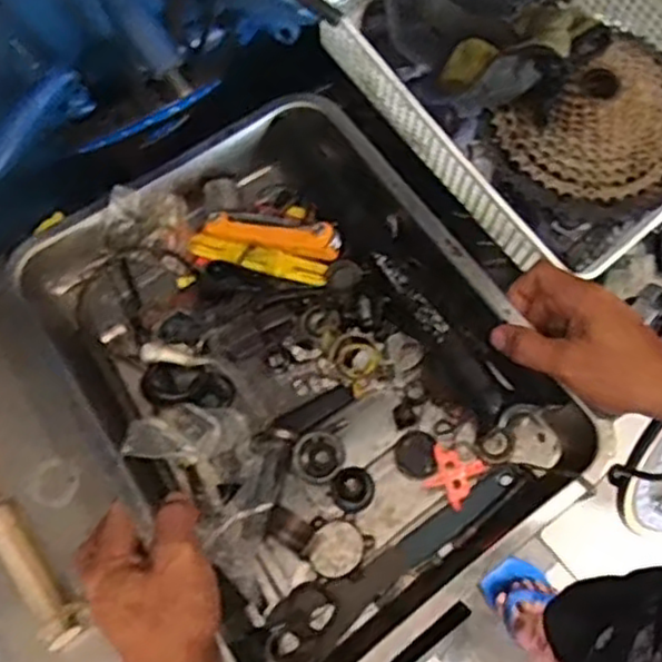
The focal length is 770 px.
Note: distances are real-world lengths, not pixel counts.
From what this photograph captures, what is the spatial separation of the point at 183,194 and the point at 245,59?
211 mm

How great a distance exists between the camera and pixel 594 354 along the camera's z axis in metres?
0.496

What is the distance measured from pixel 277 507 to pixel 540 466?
0.604 feet

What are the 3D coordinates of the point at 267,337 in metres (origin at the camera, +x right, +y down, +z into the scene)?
(-0.046, 0.004, 0.598)

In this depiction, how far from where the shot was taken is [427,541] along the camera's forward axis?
54.7cm

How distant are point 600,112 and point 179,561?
1.445 ft

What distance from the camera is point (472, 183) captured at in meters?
0.577

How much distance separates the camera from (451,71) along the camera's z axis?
60.5 centimetres

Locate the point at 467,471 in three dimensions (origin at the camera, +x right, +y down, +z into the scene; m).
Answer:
(0.098, 0.098, 0.555)

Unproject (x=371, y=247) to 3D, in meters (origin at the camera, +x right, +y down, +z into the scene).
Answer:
(0.033, -0.068, 0.619)

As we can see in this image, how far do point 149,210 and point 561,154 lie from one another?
0.332 meters

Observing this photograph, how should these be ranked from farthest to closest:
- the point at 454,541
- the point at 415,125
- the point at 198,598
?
the point at 415,125
the point at 454,541
the point at 198,598

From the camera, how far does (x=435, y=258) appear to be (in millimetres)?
591

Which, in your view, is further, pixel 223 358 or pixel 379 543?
pixel 223 358

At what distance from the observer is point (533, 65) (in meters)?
0.580

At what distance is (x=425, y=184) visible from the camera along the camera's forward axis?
65.9cm

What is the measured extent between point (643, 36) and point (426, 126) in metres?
0.238

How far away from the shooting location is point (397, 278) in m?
0.578

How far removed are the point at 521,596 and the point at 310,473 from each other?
35.34 inches

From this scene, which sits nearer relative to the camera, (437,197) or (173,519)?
(173,519)

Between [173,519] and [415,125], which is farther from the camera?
[415,125]

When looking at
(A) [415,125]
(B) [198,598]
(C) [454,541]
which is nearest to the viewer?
(B) [198,598]

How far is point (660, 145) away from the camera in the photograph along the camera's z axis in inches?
23.71
